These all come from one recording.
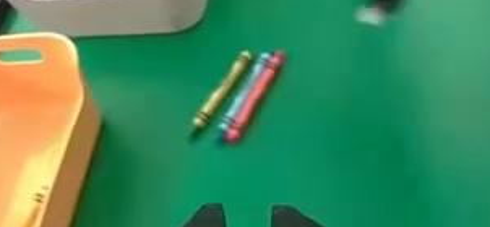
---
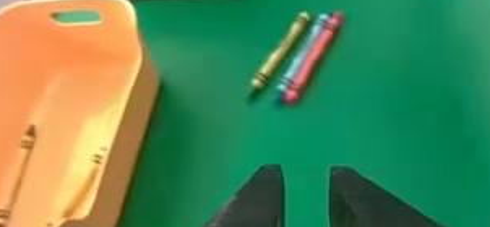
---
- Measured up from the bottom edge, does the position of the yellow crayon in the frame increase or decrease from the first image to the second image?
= increase
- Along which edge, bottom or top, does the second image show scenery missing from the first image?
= bottom
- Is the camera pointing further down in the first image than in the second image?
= no
